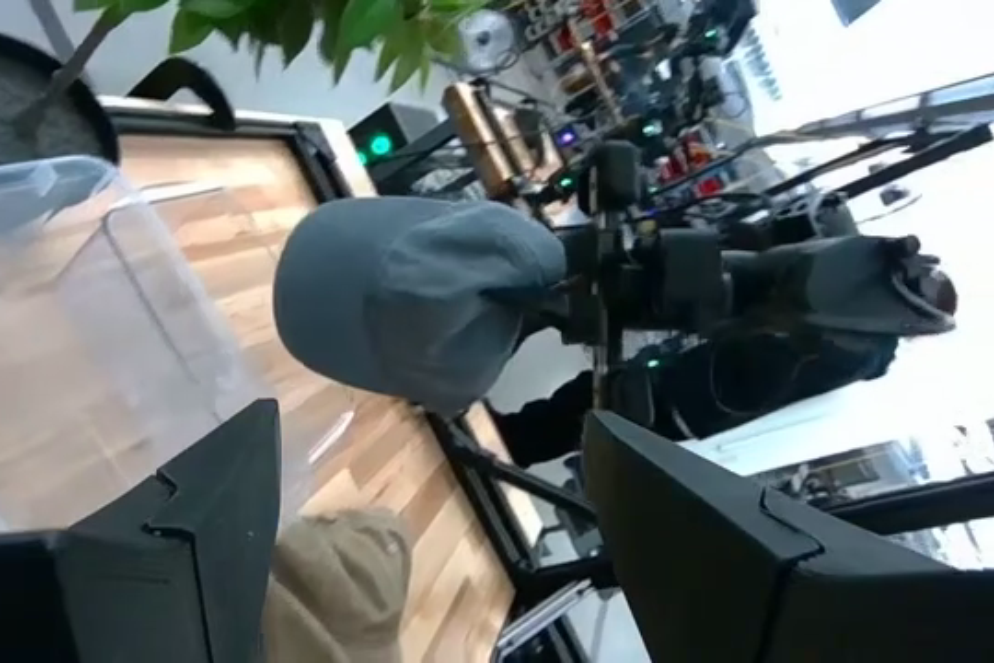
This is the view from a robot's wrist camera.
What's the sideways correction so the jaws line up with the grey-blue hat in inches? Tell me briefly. Close to 0.3 in left.
